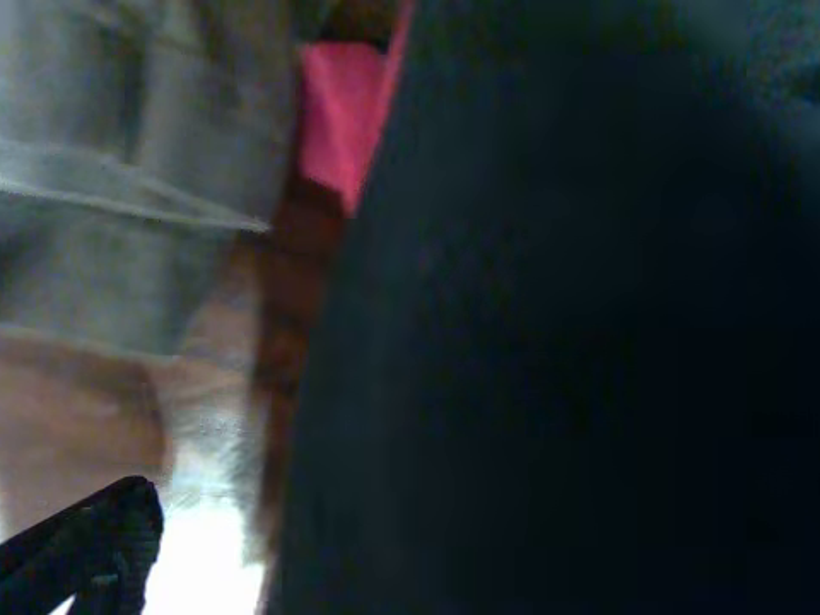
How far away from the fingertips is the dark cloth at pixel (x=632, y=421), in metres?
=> 0.038 metres
